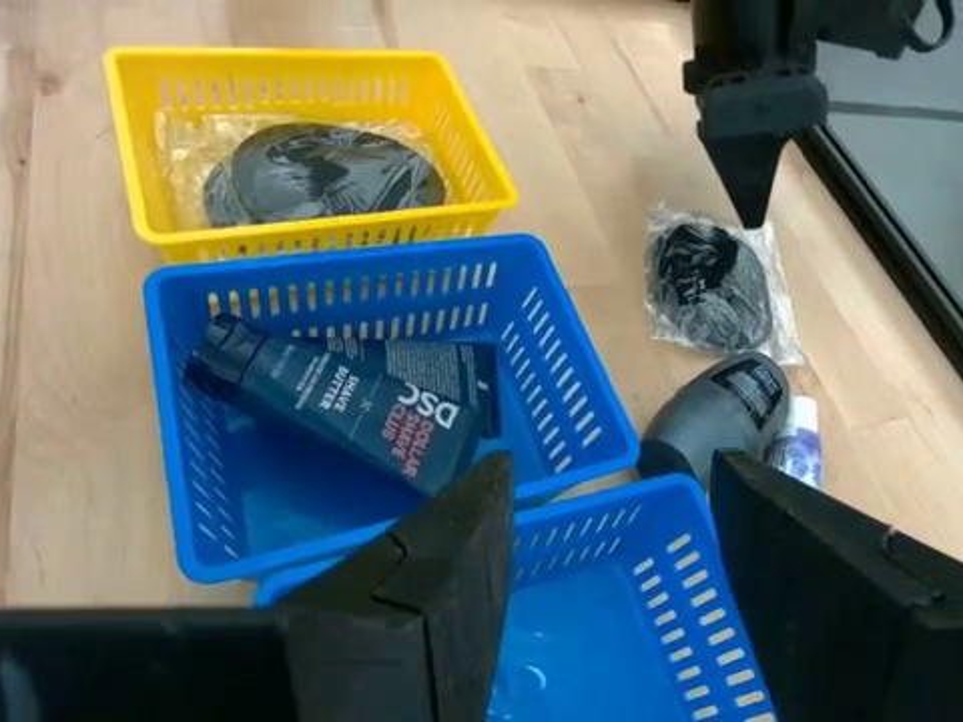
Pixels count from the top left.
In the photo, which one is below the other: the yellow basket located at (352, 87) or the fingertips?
the fingertips

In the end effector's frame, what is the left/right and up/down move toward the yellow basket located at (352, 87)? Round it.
left by 4in, up by 3in

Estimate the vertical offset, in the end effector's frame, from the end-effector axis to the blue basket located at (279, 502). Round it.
down by 3in

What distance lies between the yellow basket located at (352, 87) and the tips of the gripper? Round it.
12in

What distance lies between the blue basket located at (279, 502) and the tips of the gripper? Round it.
7in

